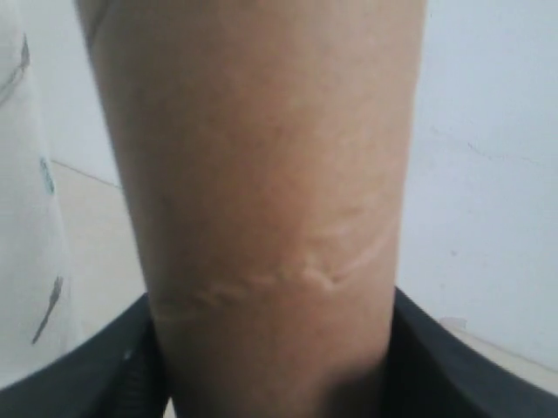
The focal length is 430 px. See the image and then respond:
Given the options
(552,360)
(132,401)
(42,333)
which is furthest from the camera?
(552,360)

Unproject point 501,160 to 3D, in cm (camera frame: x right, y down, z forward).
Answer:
(14.6, -2.0, 28.2)

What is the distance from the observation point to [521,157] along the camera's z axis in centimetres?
27.5

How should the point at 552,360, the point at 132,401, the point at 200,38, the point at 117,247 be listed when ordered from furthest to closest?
1. the point at 117,247
2. the point at 552,360
3. the point at 132,401
4. the point at 200,38

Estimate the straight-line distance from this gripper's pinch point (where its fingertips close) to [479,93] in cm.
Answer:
22.1

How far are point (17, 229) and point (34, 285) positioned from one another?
0.083 feet

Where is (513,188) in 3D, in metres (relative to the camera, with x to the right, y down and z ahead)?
(0.155, -0.002, 0.285)

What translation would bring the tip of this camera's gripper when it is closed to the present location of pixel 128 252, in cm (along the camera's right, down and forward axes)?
(-15.0, 2.9, 31.7)

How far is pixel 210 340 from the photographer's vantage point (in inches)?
2.87

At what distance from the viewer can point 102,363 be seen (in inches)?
2.82

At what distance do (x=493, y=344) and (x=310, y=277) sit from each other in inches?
13.20

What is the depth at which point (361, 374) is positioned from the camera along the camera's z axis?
2.83 inches

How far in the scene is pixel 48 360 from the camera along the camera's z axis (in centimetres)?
19.1

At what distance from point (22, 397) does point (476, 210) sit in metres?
0.300

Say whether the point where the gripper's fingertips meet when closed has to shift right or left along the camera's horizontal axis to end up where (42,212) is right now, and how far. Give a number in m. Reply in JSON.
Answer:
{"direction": "left", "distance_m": 0.097}

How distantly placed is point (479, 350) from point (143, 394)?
32.3cm

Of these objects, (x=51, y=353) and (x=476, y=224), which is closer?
(x=51, y=353)

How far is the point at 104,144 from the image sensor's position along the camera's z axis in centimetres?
53.8

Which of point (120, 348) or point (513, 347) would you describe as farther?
point (513, 347)

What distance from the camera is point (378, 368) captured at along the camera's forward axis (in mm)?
87

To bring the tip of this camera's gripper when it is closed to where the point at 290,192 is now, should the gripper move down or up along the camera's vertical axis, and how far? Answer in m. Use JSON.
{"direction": "up", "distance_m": 0.032}

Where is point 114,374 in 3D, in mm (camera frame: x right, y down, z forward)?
(-26, 29, 69)

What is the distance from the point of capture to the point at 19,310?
0.560 feet

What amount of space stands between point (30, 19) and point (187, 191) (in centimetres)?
56.7

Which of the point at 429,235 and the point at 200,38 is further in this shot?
the point at 429,235

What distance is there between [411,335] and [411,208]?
26.0cm

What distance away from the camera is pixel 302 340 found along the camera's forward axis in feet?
0.234
